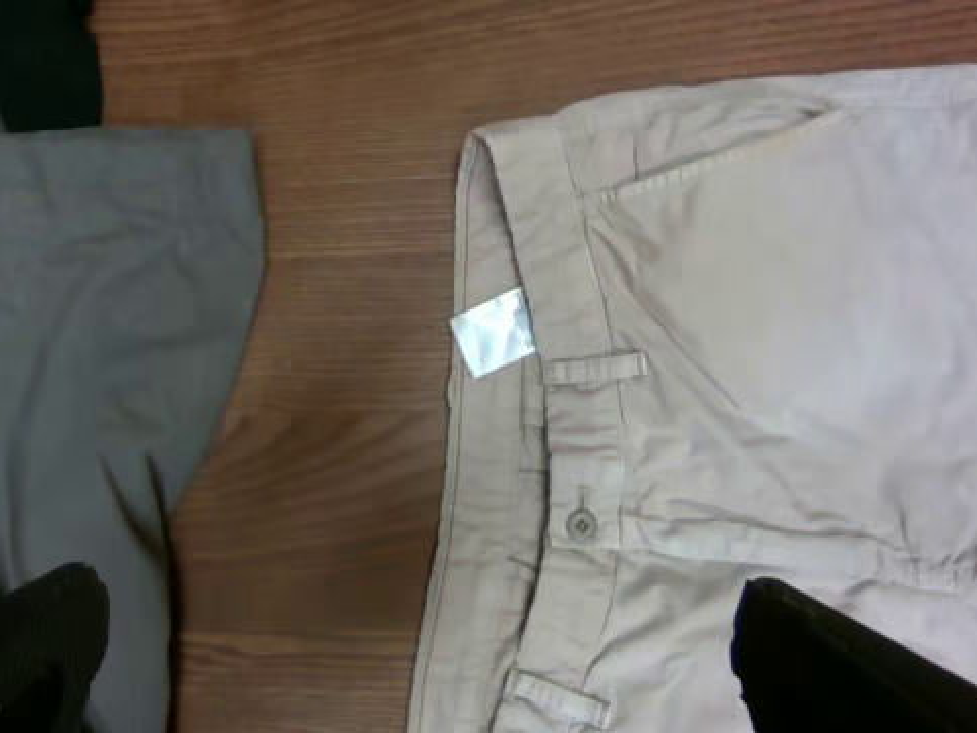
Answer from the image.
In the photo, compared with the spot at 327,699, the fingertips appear higher.
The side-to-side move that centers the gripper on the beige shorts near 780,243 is 192 mm to the right.
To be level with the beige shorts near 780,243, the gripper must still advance 278 mm.
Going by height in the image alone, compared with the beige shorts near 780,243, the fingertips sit lower.
